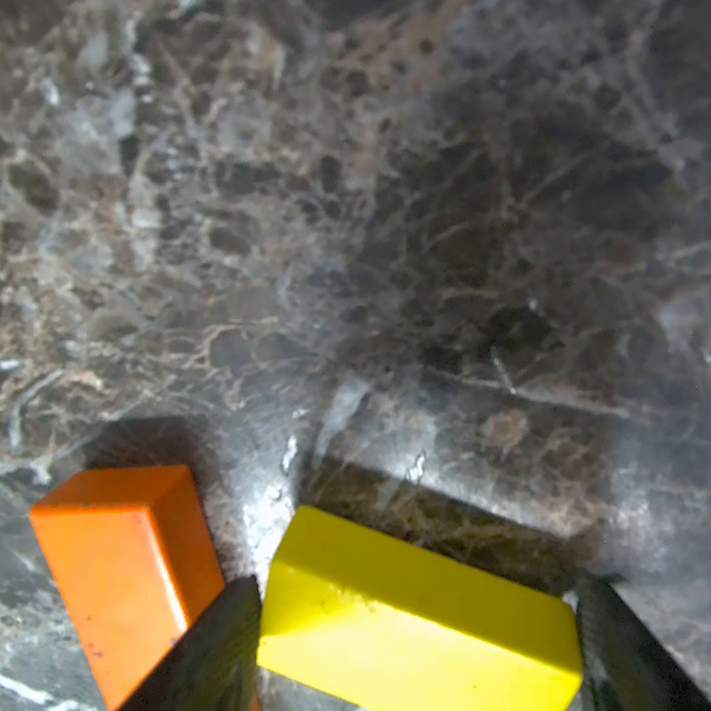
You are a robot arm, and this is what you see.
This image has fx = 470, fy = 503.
The distance separating the short yellow wooden block near column 421, row 635 from the fingertips is 0.8 centimetres.
